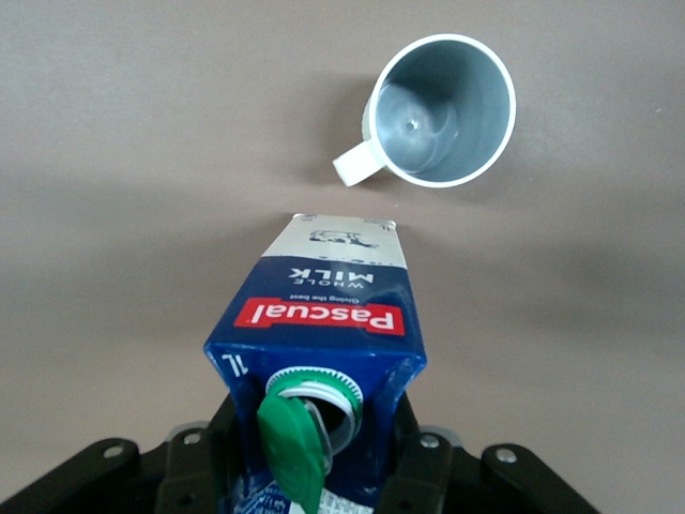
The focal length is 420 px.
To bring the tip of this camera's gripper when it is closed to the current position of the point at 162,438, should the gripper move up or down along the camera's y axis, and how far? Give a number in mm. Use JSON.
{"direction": "down", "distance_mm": 99}

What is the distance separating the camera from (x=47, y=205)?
1.064 ft

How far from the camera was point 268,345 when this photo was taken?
4.68 inches

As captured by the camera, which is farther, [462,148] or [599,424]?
[599,424]

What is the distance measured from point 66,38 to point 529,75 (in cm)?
34.4

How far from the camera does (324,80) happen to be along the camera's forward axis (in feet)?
1.024

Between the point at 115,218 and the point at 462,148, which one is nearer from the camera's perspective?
the point at 462,148

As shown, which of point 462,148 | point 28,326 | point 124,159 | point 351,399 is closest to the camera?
point 351,399

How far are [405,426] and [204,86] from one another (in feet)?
0.941

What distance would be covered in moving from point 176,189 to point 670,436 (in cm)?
50.1

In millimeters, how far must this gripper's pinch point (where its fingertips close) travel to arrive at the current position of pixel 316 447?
51

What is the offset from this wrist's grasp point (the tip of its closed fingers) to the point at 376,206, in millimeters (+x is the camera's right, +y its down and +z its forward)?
(35, -107, 170)

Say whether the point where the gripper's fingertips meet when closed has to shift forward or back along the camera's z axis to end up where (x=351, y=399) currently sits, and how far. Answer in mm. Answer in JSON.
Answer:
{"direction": "back", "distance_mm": 44}

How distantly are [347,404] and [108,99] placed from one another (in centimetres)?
30.8

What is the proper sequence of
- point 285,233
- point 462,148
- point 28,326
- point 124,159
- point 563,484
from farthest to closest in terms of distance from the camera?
1. point 28,326
2. point 124,159
3. point 462,148
4. point 285,233
5. point 563,484

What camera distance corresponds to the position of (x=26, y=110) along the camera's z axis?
0.308 meters

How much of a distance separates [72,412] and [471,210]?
1.275ft

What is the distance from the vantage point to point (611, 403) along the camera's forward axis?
1.255 ft

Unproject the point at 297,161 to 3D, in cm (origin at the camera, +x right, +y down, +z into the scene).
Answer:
(-3.8, -7.9, 32.5)

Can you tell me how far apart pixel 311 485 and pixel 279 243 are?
12.0 centimetres

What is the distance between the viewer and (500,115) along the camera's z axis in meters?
0.246

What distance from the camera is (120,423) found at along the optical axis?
0.369 metres

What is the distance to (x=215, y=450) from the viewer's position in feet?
0.367

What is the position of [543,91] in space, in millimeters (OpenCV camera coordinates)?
(153, -132, 320)

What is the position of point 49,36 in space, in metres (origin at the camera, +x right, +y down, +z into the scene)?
(-0.214, -0.162, 0.298)

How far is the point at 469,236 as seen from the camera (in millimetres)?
343

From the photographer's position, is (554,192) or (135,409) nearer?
(554,192)
